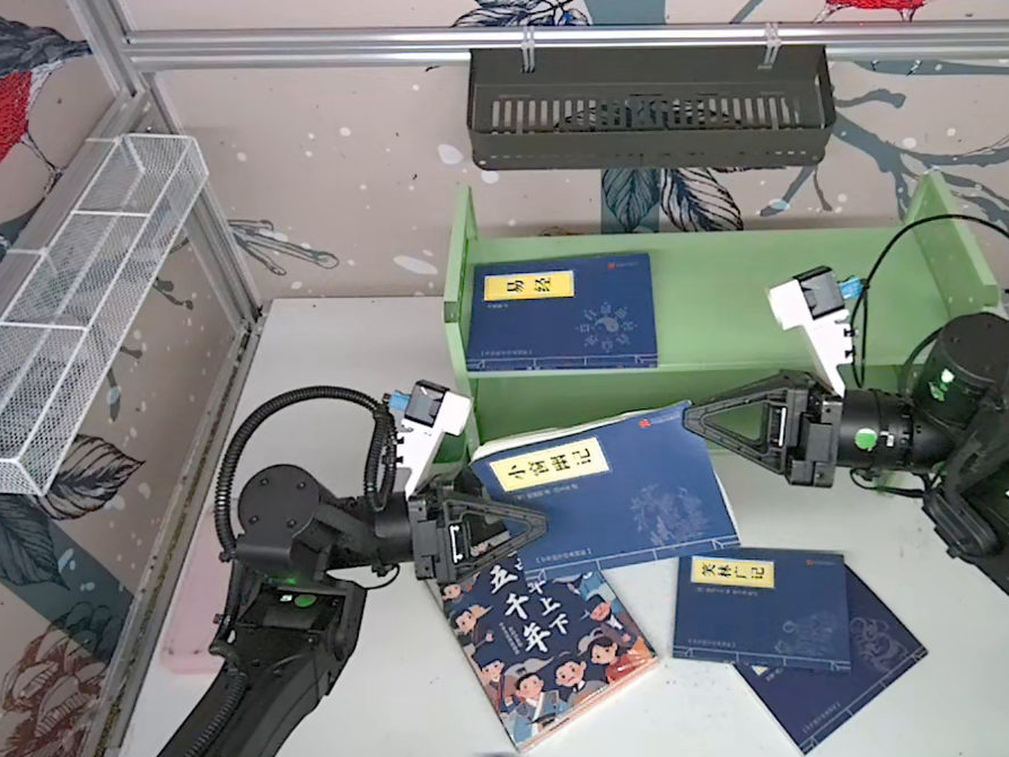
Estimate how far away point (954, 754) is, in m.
0.82
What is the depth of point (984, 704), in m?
0.84
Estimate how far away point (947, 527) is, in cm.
54.5
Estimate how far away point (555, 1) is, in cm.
93.9
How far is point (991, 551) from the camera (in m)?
0.53
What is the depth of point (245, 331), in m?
1.26
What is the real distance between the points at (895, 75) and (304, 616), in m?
0.89
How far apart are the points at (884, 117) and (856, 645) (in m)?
0.65
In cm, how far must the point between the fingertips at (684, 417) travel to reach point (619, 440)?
5.4
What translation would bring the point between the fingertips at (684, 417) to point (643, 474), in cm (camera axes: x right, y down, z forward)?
-2.9, 4.4, 1.8
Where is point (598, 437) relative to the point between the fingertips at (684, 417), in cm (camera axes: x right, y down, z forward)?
-6.3, 1.6, 2.0
